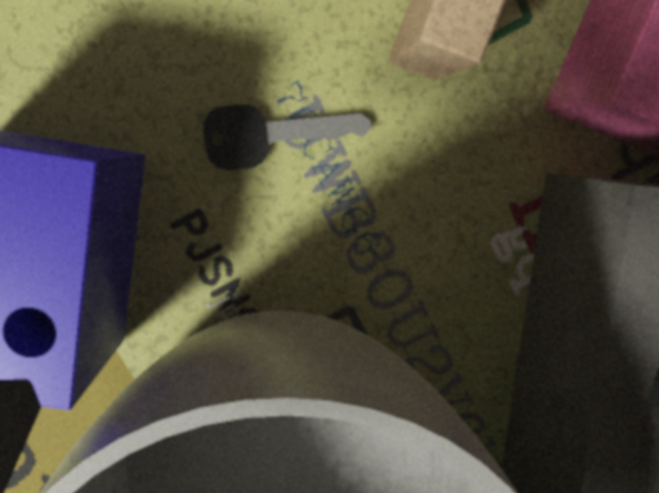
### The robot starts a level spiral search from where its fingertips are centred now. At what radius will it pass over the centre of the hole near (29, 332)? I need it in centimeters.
7cm.

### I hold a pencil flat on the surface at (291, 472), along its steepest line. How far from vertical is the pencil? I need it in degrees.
90 deg.

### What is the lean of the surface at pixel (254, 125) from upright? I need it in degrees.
90 deg.

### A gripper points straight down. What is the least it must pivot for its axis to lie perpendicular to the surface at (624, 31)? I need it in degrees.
90 deg.

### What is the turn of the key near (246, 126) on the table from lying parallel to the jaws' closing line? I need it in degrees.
4 deg.

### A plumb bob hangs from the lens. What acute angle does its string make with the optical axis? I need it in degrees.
10 deg.

